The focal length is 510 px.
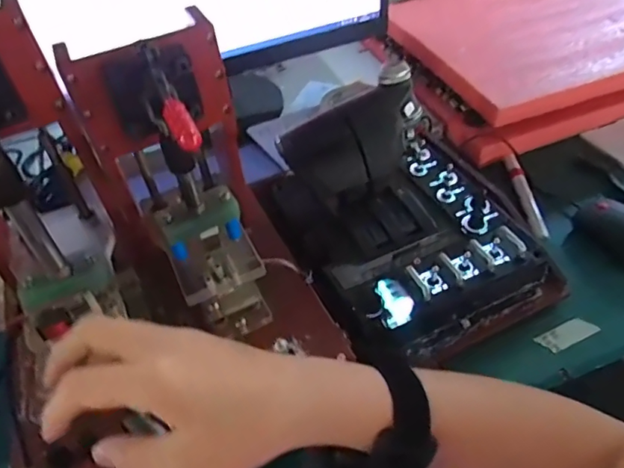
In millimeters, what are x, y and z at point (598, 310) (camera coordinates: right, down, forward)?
(273, 73, 494)

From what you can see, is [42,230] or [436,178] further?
[436,178]

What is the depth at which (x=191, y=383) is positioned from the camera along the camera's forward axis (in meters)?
0.245

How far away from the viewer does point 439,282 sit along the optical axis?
440mm

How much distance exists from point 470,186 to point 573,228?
12.6cm

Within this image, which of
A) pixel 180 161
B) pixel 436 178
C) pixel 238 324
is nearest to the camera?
pixel 180 161

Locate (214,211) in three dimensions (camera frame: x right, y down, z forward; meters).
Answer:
(-0.075, -0.017, 0.392)

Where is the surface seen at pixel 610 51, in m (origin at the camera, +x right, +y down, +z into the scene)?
(0.367, -0.224, 0.636)

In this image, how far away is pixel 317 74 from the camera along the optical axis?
0.773 m

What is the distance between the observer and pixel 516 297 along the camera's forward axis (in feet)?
1.533

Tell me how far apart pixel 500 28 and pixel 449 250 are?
1.257 ft

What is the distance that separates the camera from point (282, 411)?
0.256 meters

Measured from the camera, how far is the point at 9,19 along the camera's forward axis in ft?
0.981

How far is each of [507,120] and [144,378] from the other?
0.496 metres

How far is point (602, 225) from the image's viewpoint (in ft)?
1.743

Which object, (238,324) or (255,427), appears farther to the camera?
(238,324)

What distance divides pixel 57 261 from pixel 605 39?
2.228ft

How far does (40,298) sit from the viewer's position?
0.362 meters

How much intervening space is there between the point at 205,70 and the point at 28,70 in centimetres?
11.4

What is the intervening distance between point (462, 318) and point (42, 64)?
0.375 metres

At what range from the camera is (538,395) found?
1.068 feet

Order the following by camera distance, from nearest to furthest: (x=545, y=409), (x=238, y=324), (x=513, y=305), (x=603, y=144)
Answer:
(x=545, y=409), (x=238, y=324), (x=513, y=305), (x=603, y=144)

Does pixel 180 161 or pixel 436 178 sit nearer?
pixel 180 161
